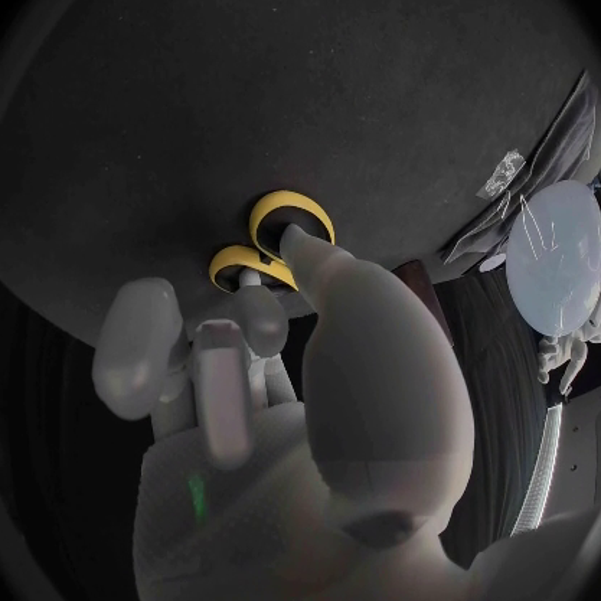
Question: Pick the nearer of the spot at (x=379, y=117) and the spot at (x=216, y=299).
Answer: the spot at (x=379, y=117)

Question: Which one is more distant from the lens: the spot at (x=225, y=258) or the spot at (x=428, y=208)?
Answer: the spot at (x=428, y=208)

Question: Which is further into the scene, the spot at (x=275, y=154) or the spot at (x=459, y=215)?
Answer: the spot at (x=459, y=215)

Question: Find the distance between the spot at (x=258, y=222) and the camera.
Answer: 0.10 m

